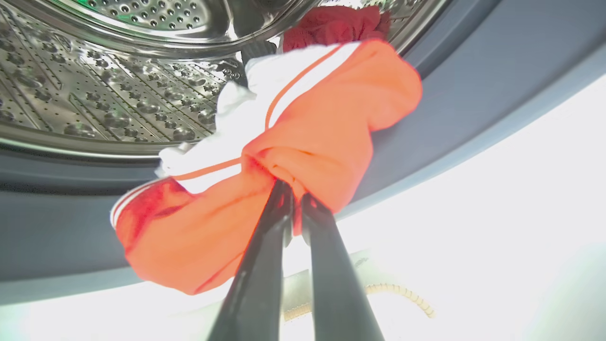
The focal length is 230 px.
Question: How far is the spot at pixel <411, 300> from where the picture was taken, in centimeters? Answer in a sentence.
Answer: The depth at the spot at pixel <411, 300> is 31.0cm.

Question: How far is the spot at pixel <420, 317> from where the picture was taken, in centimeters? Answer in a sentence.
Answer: The depth at the spot at pixel <420, 317> is 31.5cm.

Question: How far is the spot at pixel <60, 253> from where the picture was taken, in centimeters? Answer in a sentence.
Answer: The depth at the spot at pixel <60, 253> is 15.2cm.

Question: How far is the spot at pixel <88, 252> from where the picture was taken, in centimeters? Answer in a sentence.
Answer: The depth at the spot at pixel <88, 252> is 16.2cm.

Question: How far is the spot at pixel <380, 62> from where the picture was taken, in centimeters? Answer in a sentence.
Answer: The depth at the spot at pixel <380, 62> is 12.0cm.

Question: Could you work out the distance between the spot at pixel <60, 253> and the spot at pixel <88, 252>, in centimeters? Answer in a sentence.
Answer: The vector from the spot at pixel <60, 253> to the spot at pixel <88, 252> has a length of 1.6cm.

